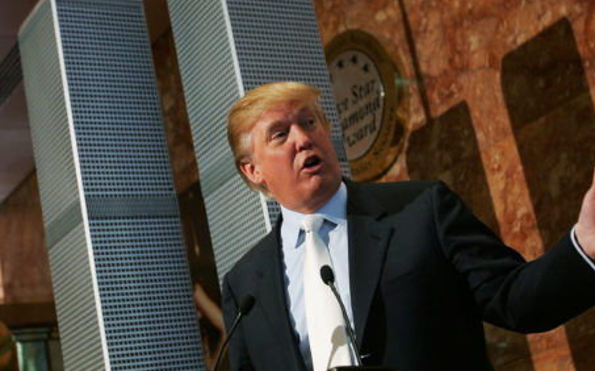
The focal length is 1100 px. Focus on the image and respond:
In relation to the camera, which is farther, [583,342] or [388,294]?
[583,342]

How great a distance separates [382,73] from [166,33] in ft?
9.20

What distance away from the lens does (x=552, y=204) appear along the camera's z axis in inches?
162

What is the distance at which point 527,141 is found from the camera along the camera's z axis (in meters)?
4.22

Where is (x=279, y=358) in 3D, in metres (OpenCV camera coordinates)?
(-0.04, 0.37, 2.36)

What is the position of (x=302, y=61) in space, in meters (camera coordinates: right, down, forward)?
(0.02, -0.46, 4.03)

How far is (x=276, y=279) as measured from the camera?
244 centimetres

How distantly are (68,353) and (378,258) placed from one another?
250 cm

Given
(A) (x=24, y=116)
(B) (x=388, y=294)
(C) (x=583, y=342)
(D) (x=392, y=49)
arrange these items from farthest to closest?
1. (A) (x=24, y=116)
2. (D) (x=392, y=49)
3. (C) (x=583, y=342)
4. (B) (x=388, y=294)

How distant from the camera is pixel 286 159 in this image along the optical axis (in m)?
2.42

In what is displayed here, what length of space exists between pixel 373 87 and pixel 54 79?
4.89ft

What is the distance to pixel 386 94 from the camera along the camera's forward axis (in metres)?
5.03

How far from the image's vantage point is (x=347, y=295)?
7.50ft

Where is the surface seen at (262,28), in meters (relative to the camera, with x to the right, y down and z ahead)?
(-0.13, -0.57, 4.00)

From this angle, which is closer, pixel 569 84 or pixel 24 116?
pixel 569 84

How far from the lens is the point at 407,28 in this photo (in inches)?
194

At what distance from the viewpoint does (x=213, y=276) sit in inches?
272

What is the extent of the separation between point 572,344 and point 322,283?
2003 millimetres

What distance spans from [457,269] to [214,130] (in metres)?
1.99

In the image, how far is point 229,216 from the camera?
3.96m

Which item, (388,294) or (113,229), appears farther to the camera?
(113,229)

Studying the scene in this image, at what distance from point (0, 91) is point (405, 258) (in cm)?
623

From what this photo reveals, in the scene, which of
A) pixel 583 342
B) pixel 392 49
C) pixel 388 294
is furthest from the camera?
pixel 392 49
